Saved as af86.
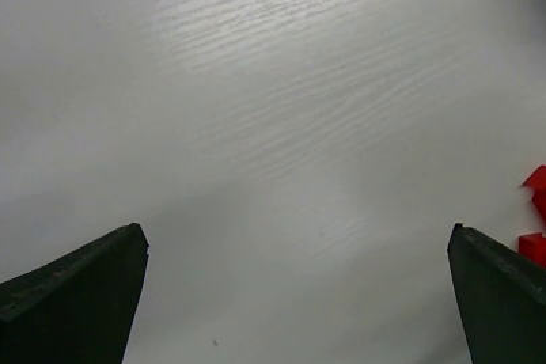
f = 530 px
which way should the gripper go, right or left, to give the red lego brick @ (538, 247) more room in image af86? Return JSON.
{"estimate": "left"}
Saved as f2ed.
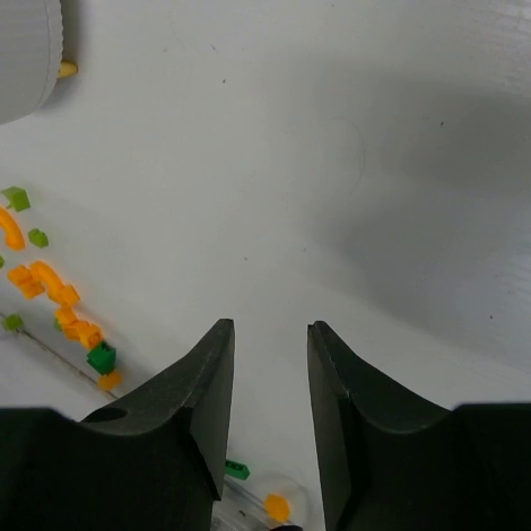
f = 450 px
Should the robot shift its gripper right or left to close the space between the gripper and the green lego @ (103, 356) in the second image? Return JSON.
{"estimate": "left"}
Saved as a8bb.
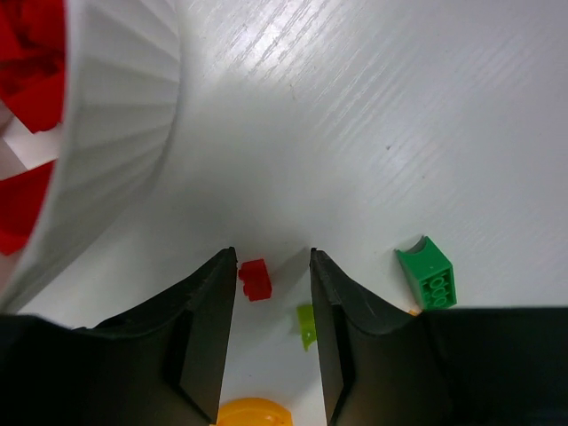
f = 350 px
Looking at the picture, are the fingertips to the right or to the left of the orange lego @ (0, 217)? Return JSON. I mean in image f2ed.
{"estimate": "right"}
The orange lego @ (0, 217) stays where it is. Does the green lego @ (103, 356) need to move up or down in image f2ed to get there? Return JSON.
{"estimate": "up"}
